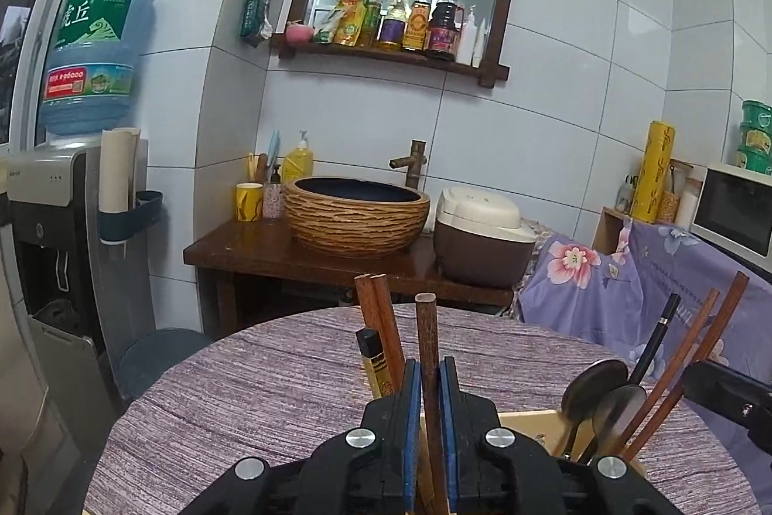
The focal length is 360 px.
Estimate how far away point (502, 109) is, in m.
1.095
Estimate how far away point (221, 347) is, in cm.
42.0
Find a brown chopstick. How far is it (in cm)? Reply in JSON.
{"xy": [428, 347], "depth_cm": 13.3}
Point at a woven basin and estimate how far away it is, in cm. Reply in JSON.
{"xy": [357, 218], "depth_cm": 75.3}
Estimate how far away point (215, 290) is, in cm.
87.8
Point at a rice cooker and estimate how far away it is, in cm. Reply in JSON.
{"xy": [482, 242], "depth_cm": 73.9}
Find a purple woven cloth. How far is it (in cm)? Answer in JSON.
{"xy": [266, 388], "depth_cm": 37.6}
